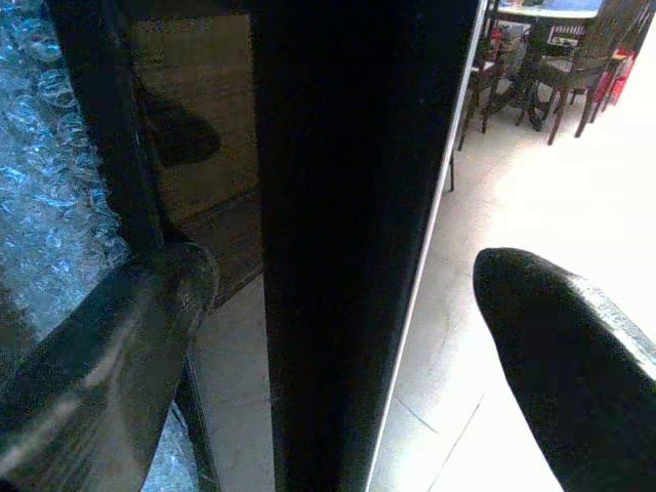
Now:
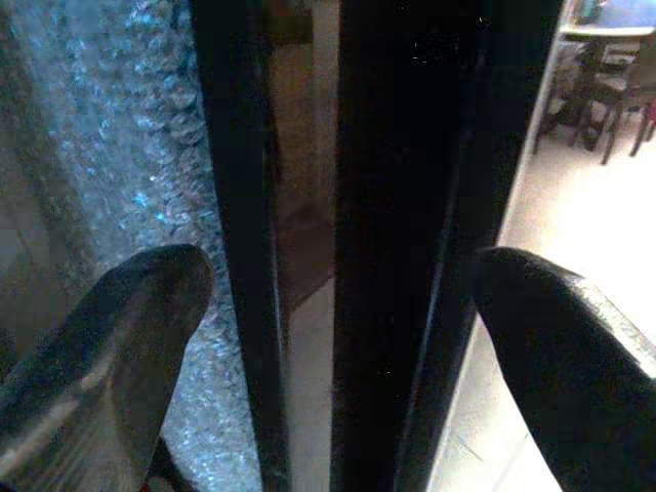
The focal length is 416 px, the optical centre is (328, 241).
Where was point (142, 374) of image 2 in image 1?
on the gripper
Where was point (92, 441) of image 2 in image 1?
on the gripper
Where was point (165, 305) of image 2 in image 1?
on the gripper
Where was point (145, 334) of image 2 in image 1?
on the gripper
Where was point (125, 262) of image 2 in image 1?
on the gripper
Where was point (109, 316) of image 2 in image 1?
on the gripper
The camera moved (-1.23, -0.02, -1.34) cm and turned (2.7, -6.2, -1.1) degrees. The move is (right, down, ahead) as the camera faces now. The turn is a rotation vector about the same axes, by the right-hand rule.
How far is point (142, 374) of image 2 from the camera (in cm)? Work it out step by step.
In image 1: it moves with the camera, so can't triangulate
Depth ≈ 6.6 cm
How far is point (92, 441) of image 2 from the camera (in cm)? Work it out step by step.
In image 1: it moves with the camera, so can't triangulate
Depth ≈ 5.5 cm
